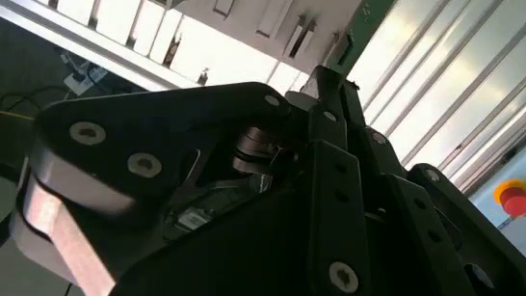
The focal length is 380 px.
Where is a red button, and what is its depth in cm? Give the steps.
Location: (516, 202)
Edge pixels: (511, 188), (521, 214)
Size in pixels = sqrt((521 - 511)^2 + (214 - 188)^2) = 28 px
Actual size ≈ 2.8 cm
Distance = focal length * actual size / size in pixels = 380 * 2.8 / 28 = 38.0 cm
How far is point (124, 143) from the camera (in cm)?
7.7
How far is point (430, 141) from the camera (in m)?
0.417
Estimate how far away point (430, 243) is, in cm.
8.2
